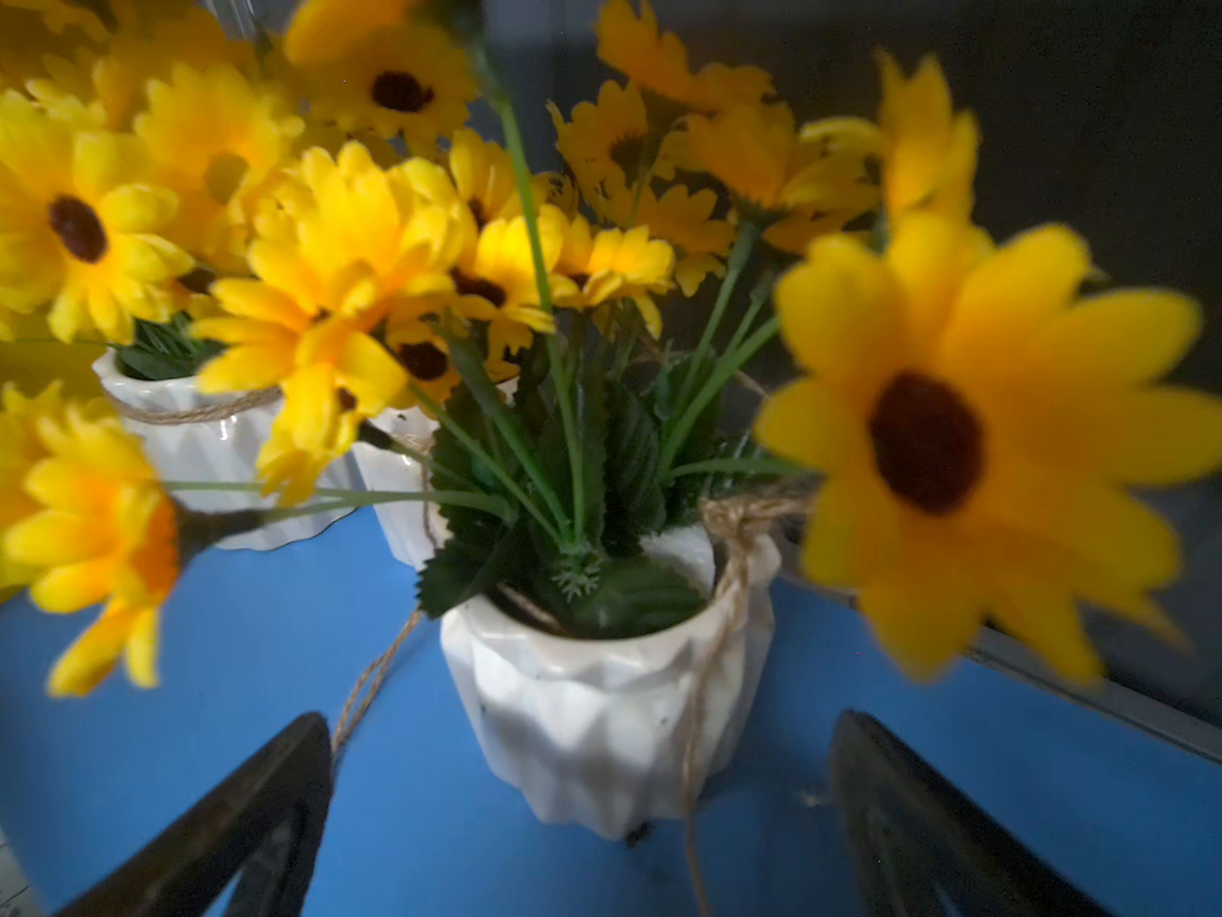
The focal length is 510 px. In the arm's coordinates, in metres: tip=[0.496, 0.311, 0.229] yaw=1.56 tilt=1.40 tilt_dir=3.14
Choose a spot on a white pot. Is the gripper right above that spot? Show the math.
White pot: pixel (210, 450)
Spot straight below the gripper: (600, 887)
Error right in the image ~ -0.159 m
Error up in the image ~ 0.122 m
Image right, in the arm's axes = (cos(yaw), sin(yaw)) = (cos(1.56), sin(1.56)) = (0.011, 1.000)
Image up, in the arm's axes = (-sin(yaw), cos(yaw)) = (-1.000, 0.011)
Move = error right * image right + error up * image up = -0.159 * (0.011, 1.000) + 0.122 * (-1.000, 0.011) = (-0.124, -0.158) m
Goal = tip + move = (0.496, 0.311) + (-0.124, -0.158) = (0.372, 0.153) m
Length of the move = sqrt((-0.124)**2 + (-0.158)**2) = 0.201 m
Lined up (within 0.02 m)? 0.201 >= 0.02, so no
